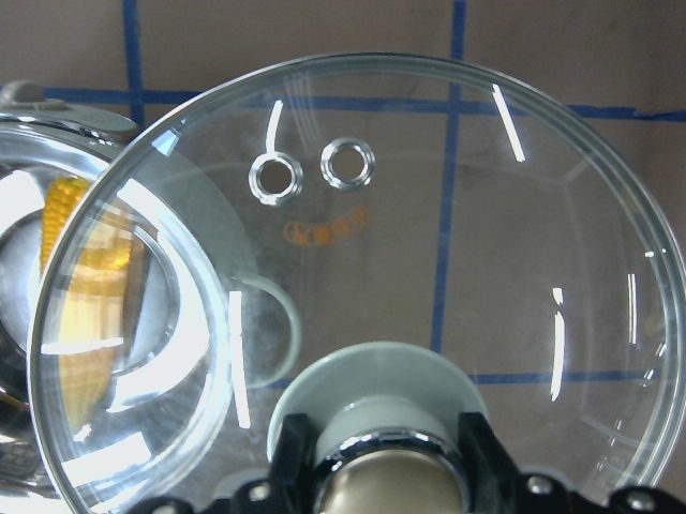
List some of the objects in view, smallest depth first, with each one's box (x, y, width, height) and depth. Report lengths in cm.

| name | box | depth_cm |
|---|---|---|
| yellow corn cob | [41, 178, 91, 255] | 19.2 |
| silver metal pot | [0, 80, 139, 433] | 26.4 |

